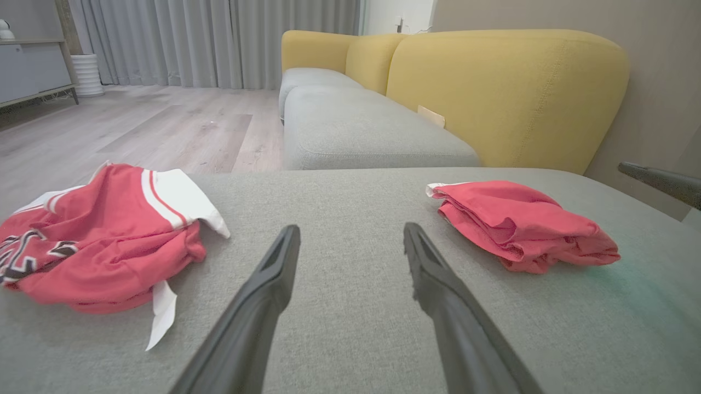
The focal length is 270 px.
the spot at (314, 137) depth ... 0.736m
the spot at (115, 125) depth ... 1.796m
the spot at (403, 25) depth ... 2.101m
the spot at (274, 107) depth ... 2.619m
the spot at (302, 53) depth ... 2.602m
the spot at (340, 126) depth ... 0.793m
